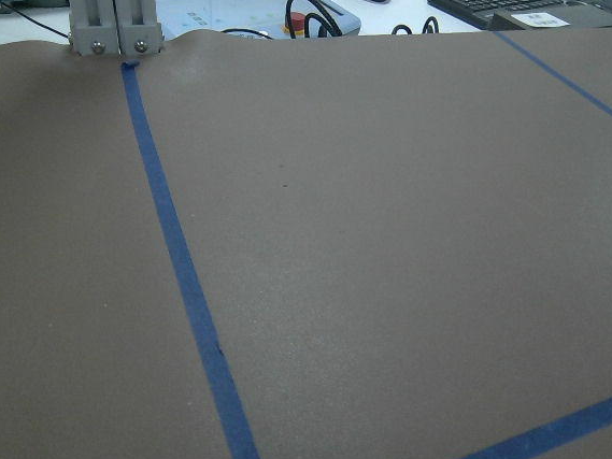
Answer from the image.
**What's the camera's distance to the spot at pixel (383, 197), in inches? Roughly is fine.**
Approximately 13 inches.

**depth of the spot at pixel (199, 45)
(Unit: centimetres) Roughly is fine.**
Approximately 44 centimetres.

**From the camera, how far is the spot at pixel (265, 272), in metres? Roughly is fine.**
Approximately 0.26 metres.

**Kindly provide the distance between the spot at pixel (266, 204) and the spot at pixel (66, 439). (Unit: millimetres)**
Approximately 162 millimetres.

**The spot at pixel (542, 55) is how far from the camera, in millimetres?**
Approximately 528 millimetres.

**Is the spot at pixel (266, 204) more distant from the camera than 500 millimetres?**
No.

